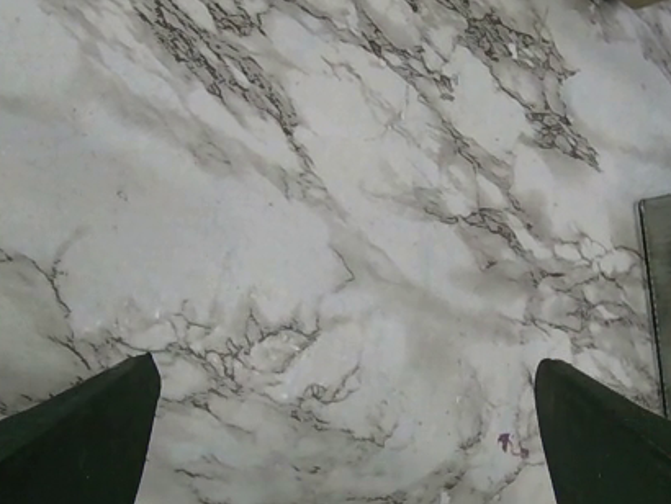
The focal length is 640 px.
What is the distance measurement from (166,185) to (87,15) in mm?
56

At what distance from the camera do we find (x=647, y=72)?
410mm

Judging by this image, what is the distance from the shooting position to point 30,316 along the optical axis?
0.618ft

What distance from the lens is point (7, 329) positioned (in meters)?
0.185

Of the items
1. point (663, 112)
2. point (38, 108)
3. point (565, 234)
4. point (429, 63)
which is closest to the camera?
point (38, 108)

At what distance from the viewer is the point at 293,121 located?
24.8cm

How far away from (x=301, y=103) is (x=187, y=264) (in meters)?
0.078

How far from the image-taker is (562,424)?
12.5cm

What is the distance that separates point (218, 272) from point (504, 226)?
0.154 meters

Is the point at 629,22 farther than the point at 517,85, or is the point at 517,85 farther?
the point at 629,22

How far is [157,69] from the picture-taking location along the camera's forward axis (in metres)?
0.219

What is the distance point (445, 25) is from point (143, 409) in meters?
0.232

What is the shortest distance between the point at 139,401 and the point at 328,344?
11.5cm

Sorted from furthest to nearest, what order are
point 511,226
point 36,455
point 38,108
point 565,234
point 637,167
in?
point 637,167, point 565,234, point 511,226, point 38,108, point 36,455

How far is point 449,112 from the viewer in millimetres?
298

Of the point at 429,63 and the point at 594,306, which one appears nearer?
the point at 429,63

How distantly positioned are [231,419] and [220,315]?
36mm

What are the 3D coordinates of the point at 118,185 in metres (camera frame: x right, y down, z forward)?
(-0.068, -0.021, 0.207)

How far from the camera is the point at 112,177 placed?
0.206m

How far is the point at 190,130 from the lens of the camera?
0.223 metres

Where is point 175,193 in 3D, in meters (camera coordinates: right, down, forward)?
(-0.053, -0.019, 0.218)

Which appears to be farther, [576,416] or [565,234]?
[565,234]

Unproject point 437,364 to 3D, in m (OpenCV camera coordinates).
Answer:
(0.045, 0.050, 0.279)
